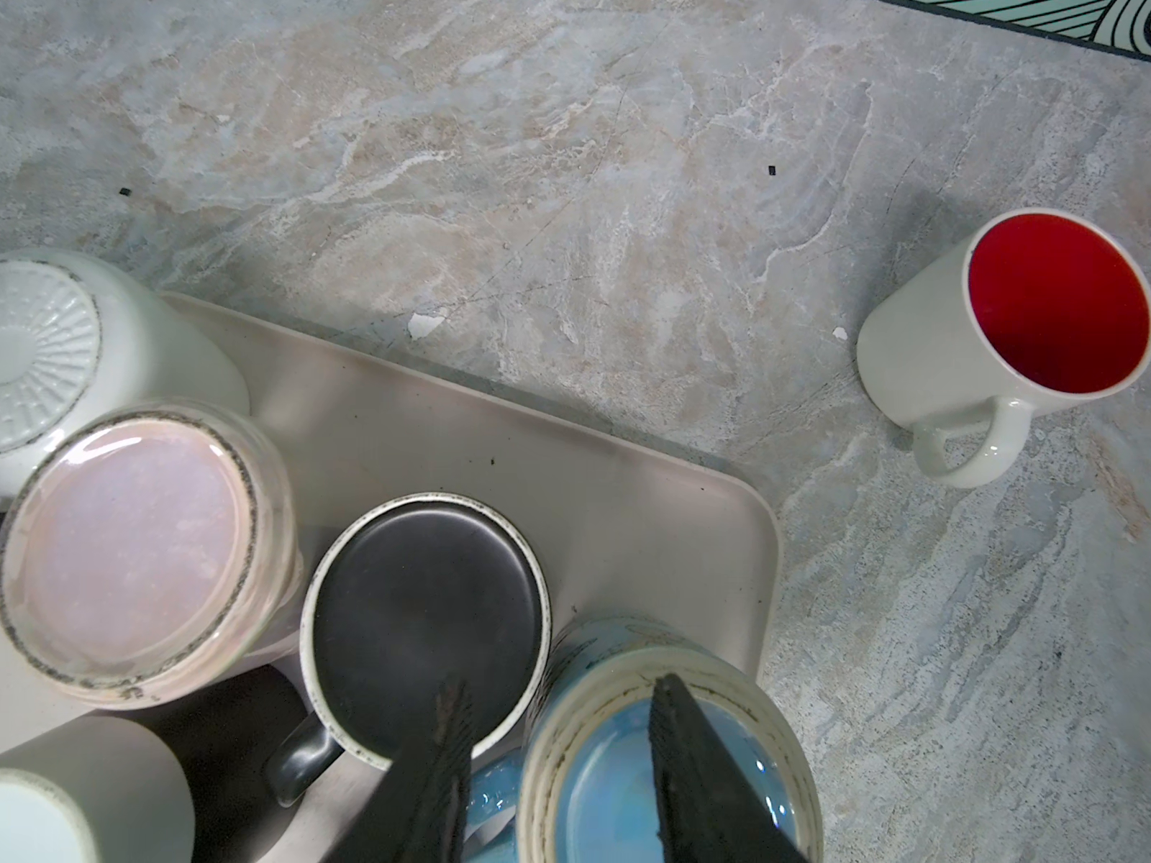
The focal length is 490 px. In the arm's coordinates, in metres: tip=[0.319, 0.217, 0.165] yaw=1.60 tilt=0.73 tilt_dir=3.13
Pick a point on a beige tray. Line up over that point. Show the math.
Beige tray: at (652, 534)
Spot straight below the gripper: (549, 652)
Error right in the picture ~ 0.057 m
Error up in the picture ~ 0.042 m
Picture right, in the arm's axes = (cos(yaw), sin(yaw)) = (cos(1.60), sin(1.60)) = (-0.029, 1.000)
Picture up, in the arm's axes = (-sin(yaw), cos(yaw)) = (-1.000, -0.029)
Move = error right * picture right + error up * picture up = 0.057 * (-0.029, 1.000) + 0.042 * (-1.000, -0.029) = (-0.044, 0.056) m
Goal = tip + move = (0.319, 0.217) + (-0.044, 0.056) = (0.275, 0.273) m
Distance to move = sqrt((-0.044)**2 + 0.056**2) = 0.071 m
Lined up to begin with (within 0.02 m)? 0.071 >= 0.02, so no
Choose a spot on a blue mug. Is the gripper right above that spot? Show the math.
Blue mug: at (575, 783)
Spot straight below the gripper: (549, 652)
Error right in the picture ~ 0.007 m
Error up in the picture ~ -0.028 m
Picture right, in the arm's axes = (cos(yaw), sin(yaw)) = (cos(1.60), sin(1.60)) = (-0.029, 1.000)
Picture up, in the arm's axes = (-sin(yaw), cos(yaw)) = (-1.000, -0.029)
Move = error right * picture right + error up * picture up = 0.007 * (-0.029, 1.000) + (-0.028) * (-1.000, -0.029) = (0.028, 0.008) m
Goal = tip + move = (0.319, 0.217) + (0.028, 0.008) = (0.347, 0.225) m
Distance to move = sqrt(0.028**2 + 0.008**2) = 0.029 m
Lined up (within 0.02 m)? 0.029 >= 0.02, so no
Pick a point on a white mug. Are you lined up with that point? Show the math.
White mug: at (1022, 328)
Spot straight below the gripper: (549, 652)
Error right in the picture ~ 0.251 m
Error up in the picture ~ 0.141 m
Picture right, in the arm's axes = (cos(yaw), sin(yaw)) = (cos(1.60), sin(1.60)) = (-0.029, 1.000)
Picture up, in the arm's axes = (-sin(yaw), cos(yaw)) = (-1.000, -0.029)
Move = error right * picture right + error up * picture up = 0.251 * (-0.029, 1.000) + 0.141 * (-1.000, -0.029) = (-0.148, 0.247) m
Goal = tip + move = (0.319, 0.217) + (-0.148, 0.247) = (0.171, 0.464) m
Distance to move = sqrt((-0.148)**2 + 0.247**2) = 0.288 m
Lined up (within 0.02 m)? 0.288 >= 0.02, so no
